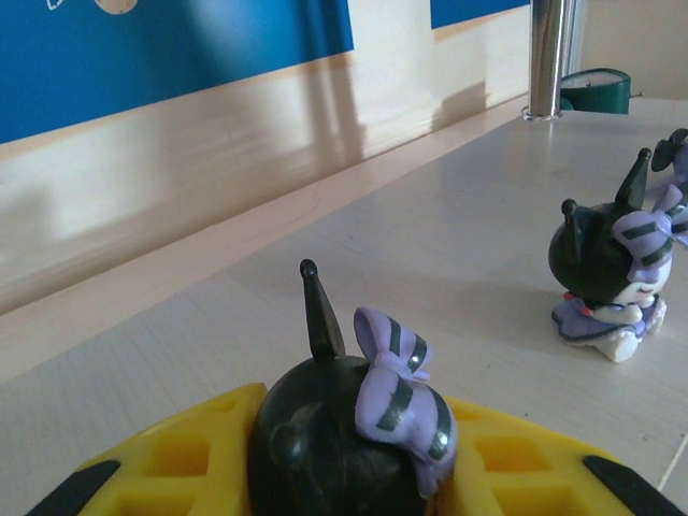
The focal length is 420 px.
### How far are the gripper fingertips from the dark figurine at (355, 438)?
3.5 cm

